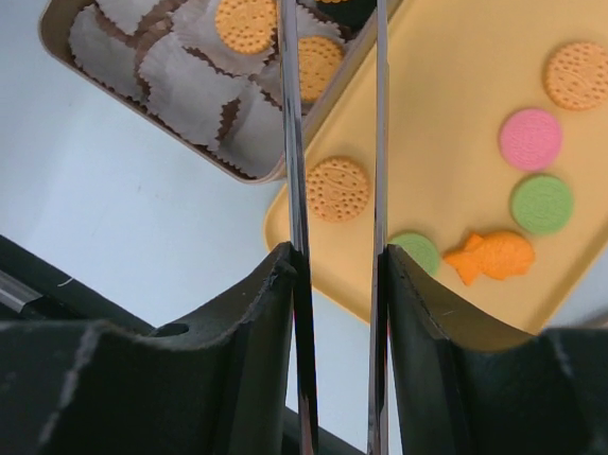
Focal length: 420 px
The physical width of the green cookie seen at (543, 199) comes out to 43 millimeters.
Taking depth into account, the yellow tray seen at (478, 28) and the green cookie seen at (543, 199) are 133 millimeters apart.
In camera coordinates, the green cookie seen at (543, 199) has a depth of 300 millimeters.
